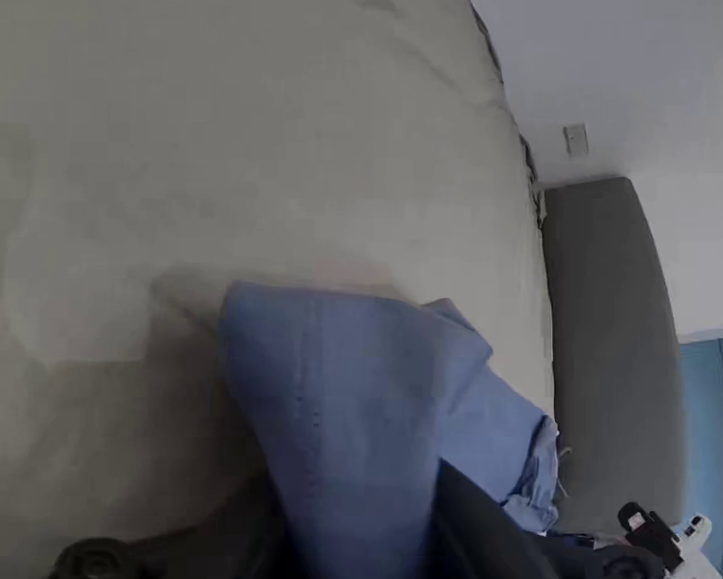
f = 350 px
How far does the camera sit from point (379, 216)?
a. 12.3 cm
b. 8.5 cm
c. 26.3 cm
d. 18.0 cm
d
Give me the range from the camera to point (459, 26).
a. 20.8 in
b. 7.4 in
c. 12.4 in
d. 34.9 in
a
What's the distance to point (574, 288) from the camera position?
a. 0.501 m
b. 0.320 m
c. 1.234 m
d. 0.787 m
c
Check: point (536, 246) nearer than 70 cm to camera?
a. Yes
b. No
b
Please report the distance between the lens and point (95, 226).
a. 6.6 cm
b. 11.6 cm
a
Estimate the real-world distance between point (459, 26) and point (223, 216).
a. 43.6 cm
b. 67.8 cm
b
